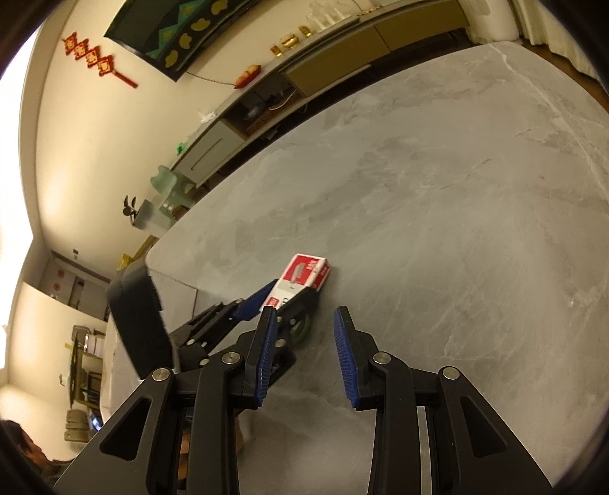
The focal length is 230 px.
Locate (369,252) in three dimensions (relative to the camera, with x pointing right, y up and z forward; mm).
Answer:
(64, -1, 215)

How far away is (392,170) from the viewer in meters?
0.235

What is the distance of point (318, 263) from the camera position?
8.94 inches

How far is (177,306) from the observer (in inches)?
13.71

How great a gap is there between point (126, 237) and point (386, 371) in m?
3.823

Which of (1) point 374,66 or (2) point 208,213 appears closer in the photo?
(2) point 208,213

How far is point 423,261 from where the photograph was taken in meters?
0.178

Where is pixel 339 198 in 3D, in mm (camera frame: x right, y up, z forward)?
(44, 62, 268)

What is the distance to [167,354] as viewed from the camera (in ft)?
0.377

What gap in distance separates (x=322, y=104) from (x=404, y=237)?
1.419 meters

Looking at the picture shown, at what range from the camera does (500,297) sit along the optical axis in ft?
0.407

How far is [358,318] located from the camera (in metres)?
0.195

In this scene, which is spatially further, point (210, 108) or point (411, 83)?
point (210, 108)

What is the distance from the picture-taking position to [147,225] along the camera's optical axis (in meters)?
2.088

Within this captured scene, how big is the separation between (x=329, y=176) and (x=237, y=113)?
145.5 centimetres

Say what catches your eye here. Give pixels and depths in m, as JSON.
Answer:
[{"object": "roll", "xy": [302, 327], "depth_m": 0.217}]

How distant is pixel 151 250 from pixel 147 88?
1408 mm

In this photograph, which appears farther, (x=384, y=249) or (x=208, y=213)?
(x=208, y=213)
